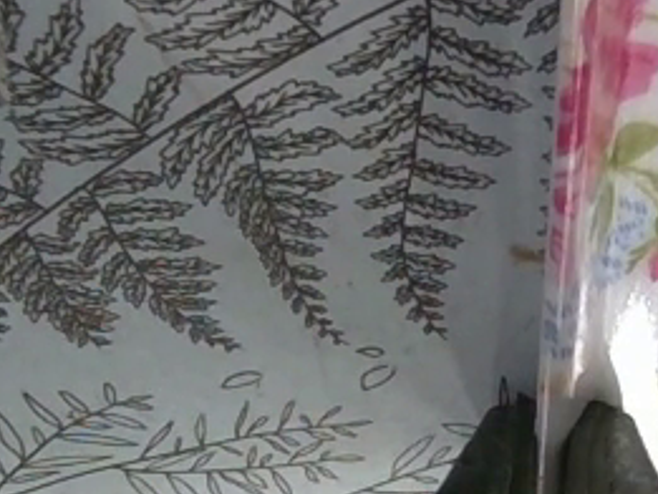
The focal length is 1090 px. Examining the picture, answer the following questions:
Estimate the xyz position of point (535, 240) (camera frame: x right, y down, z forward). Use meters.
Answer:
(0.025, -0.001, 0.130)

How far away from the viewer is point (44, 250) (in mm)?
130

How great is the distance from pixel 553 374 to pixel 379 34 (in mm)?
51

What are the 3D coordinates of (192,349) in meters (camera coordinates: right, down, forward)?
(-0.016, 0.013, 0.139)

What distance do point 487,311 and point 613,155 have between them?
0.089 ft

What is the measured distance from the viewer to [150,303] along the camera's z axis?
13.5cm

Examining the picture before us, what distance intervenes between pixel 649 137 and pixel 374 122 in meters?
0.031

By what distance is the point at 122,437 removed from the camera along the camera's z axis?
0.147 m

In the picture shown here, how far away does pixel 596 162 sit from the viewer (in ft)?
0.401

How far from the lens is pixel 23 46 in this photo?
11.6cm

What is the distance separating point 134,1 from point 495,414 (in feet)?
0.203

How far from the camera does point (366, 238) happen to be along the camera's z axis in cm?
13.0

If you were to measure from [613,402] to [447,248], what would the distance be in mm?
34

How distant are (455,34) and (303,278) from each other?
35 mm

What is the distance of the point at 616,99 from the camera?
11.8 cm

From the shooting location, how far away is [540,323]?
0.138m

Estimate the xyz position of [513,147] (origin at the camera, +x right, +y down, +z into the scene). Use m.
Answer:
(0.021, -0.011, 0.123)

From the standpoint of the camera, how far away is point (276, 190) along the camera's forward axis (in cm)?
12.6
